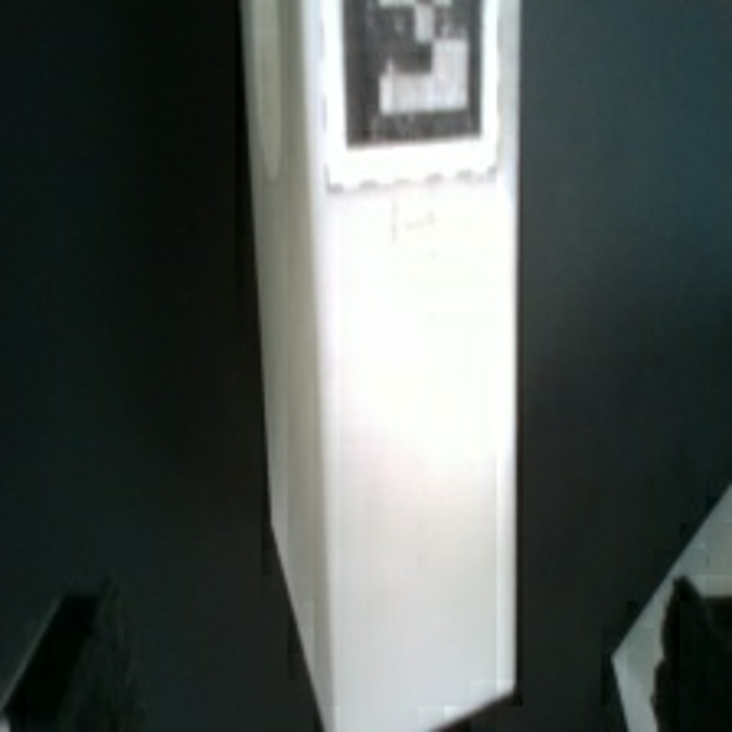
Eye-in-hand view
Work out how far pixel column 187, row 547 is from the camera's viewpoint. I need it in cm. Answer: 12.3
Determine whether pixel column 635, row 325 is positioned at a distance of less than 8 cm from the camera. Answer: No.
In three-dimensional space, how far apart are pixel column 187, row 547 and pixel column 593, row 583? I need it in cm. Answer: 12.6
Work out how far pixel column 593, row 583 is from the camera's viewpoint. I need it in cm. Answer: 16.9
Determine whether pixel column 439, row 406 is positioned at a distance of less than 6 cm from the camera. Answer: No.
